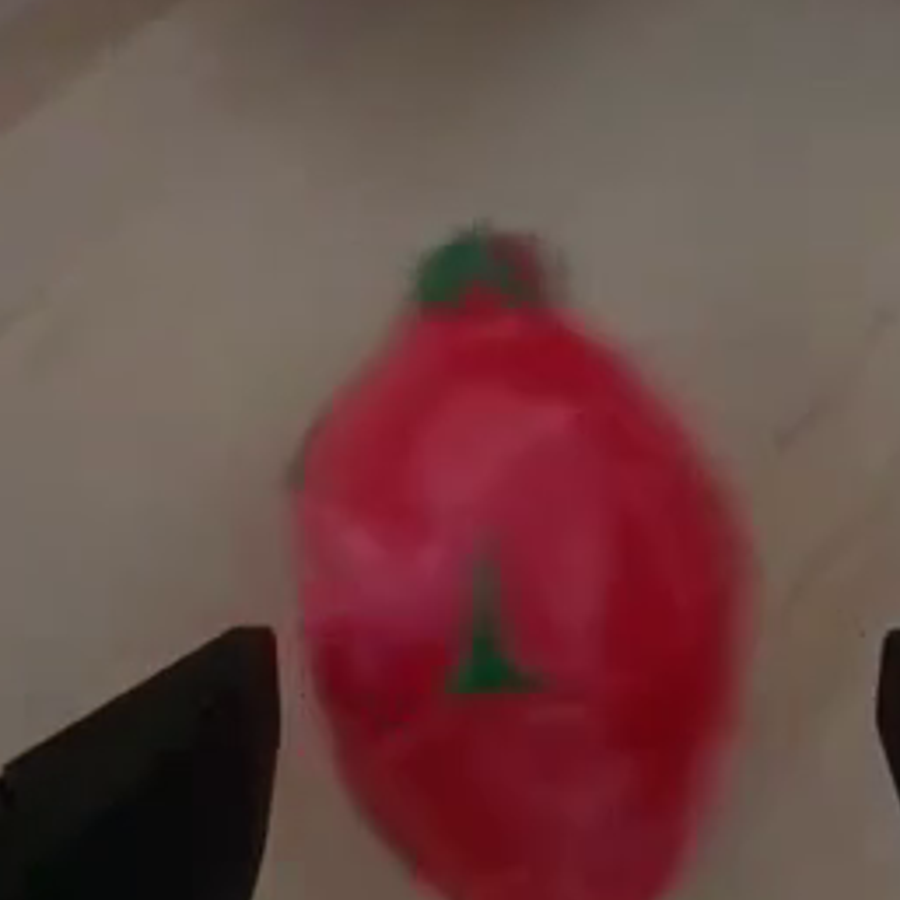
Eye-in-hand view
how wide would u say the red toy strawberry is
I need it in m. Reply in plain English.
Answer: Maybe 0.047 metres.
